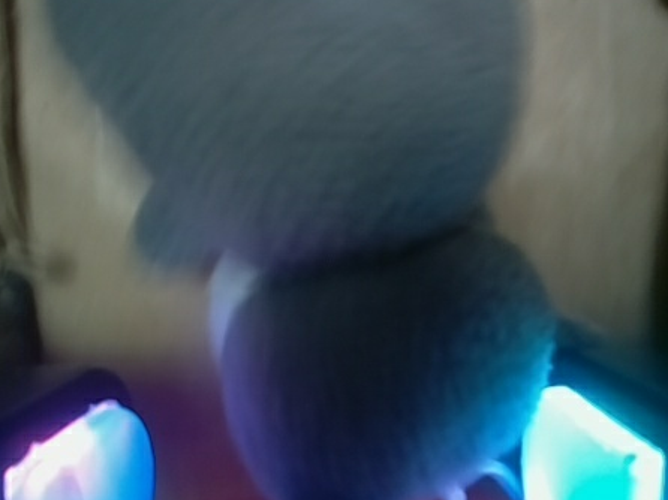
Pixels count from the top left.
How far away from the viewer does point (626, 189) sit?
approx. 0.074 m
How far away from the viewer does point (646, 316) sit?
approx. 0.078 m
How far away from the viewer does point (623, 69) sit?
approx. 0.072 m
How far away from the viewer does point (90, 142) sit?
approx. 0.074 m
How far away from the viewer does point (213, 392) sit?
approx. 0.079 m
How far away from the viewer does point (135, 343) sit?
approx. 0.078 m
